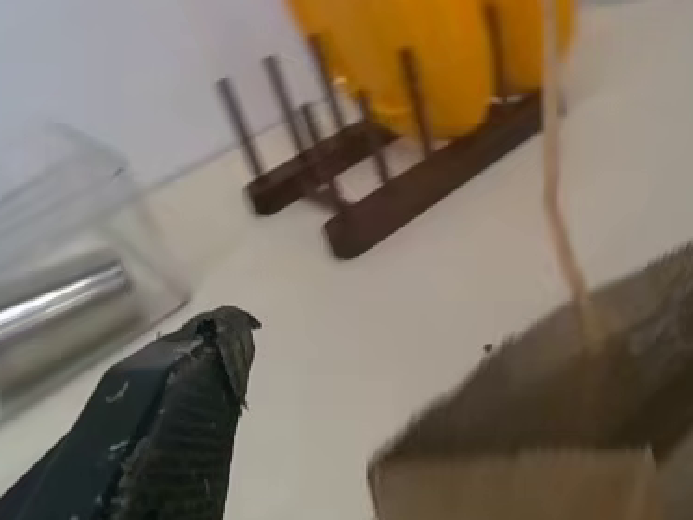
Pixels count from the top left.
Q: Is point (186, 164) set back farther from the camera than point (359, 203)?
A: Yep
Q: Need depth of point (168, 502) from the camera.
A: Its depth is about 0.073 m.
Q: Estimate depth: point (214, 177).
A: Looks like 0.598 m.
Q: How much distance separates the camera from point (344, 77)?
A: Maybe 0.523 m.
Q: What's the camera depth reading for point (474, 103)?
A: Somewhere near 0.442 m.
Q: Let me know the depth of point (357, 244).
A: Maybe 0.446 m.
